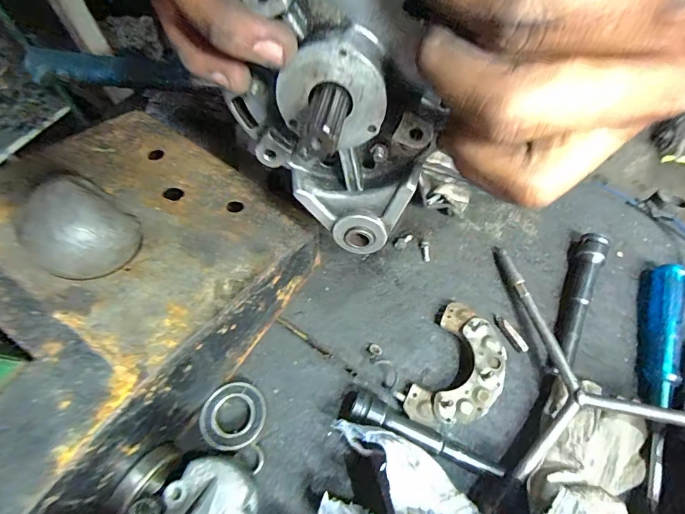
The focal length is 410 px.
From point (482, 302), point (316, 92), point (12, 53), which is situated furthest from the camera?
point (12, 53)

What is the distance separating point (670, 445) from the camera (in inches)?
11.10

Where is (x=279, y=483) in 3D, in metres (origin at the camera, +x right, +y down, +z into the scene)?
(-0.044, 0.157, 0.282)

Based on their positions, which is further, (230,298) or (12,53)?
(12,53)

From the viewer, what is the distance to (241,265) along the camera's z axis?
0.822 ft

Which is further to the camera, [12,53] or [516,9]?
[12,53]

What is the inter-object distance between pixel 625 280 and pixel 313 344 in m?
0.285

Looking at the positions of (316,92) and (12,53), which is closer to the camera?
(316,92)

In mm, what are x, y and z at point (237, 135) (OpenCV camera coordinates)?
(-94, -109, 364)

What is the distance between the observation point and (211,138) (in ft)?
1.227

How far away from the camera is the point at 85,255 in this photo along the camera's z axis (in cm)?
20.9

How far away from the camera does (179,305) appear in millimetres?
226

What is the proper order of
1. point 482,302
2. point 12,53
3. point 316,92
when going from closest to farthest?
1. point 316,92
2. point 482,302
3. point 12,53

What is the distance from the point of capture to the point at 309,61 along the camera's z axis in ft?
0.494

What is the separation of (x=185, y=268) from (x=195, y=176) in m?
0.082

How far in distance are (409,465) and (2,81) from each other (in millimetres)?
1155

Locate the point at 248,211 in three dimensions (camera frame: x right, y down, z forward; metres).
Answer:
(-0.065, -0.032, 0.280)

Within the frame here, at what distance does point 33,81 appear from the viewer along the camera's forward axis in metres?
0.947

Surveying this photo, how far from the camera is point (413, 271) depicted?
0.355 meters

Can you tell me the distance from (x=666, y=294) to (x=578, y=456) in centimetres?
16.4

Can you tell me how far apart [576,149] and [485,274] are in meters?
0.236

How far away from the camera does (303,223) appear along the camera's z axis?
28.4 centimetres

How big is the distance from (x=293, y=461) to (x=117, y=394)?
144 millimetres
